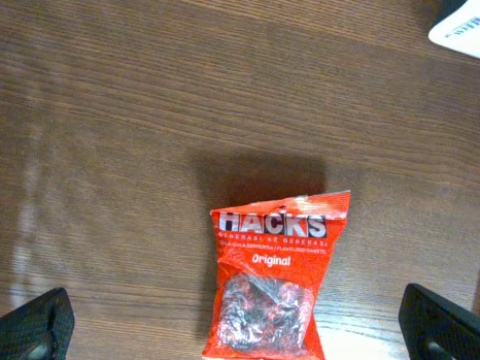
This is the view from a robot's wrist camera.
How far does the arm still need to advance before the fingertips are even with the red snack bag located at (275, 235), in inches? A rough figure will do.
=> 6 in
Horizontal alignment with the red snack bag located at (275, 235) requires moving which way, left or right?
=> right
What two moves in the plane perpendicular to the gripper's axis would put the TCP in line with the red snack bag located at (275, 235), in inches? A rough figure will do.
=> 1 in right, then 3 in down
